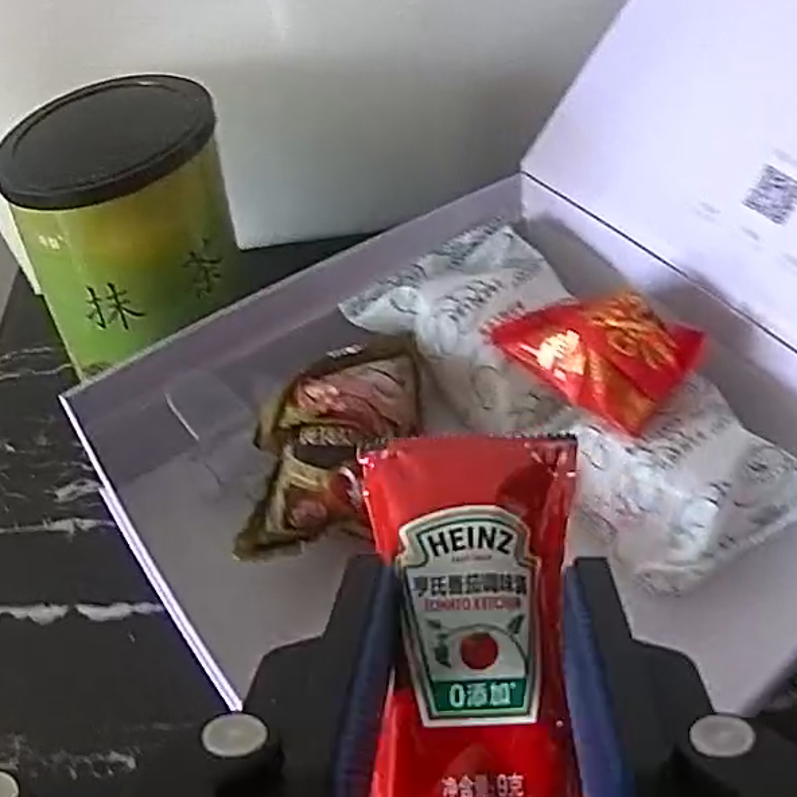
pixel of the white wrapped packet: (667, 485)
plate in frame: No.
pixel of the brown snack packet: (323, 467)
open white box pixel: (182, 556)
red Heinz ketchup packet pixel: (471, 650)
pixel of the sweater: No sweater visible.
